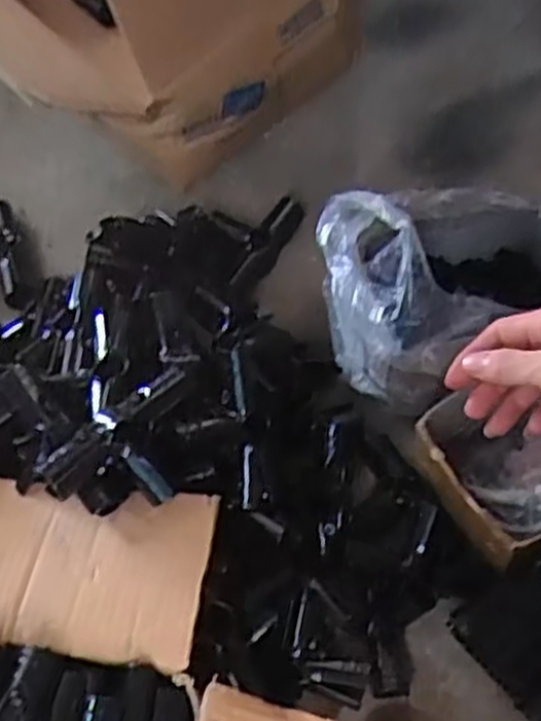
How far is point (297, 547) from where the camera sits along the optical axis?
2.219 feet

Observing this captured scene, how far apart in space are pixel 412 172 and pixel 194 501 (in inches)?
21.76

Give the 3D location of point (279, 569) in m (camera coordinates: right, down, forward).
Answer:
(0.007, 0.172, 0.668)

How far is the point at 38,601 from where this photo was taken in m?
0.605

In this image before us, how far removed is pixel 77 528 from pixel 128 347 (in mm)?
156

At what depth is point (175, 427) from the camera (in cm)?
63.1

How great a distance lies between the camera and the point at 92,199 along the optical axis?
107.7 centimetres

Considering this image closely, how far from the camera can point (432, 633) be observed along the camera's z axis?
685 millimetres

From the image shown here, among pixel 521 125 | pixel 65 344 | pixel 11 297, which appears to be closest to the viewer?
pixel 65 344

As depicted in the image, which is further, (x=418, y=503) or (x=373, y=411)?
(x=373, y=411)

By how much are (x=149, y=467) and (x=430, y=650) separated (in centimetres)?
28.8

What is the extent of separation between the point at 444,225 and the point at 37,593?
50.2 cm

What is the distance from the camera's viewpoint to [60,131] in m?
1.102

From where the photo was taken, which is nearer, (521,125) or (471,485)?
(471,485)

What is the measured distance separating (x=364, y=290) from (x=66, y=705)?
0.417 meters

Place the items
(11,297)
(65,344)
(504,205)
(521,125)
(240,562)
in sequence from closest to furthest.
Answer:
(240,562)
(65,344)
(504,205)
(11,297)
(521,125)

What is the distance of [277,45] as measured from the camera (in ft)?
3.156

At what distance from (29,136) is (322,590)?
0.749m

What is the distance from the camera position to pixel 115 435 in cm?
62.3

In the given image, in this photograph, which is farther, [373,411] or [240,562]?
[373,411]

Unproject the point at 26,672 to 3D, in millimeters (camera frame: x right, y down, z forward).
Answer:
(-166, 212, 555)

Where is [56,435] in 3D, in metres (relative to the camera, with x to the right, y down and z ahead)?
(-0.164, 0.059, 0.646)

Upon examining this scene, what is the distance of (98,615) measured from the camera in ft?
1.943
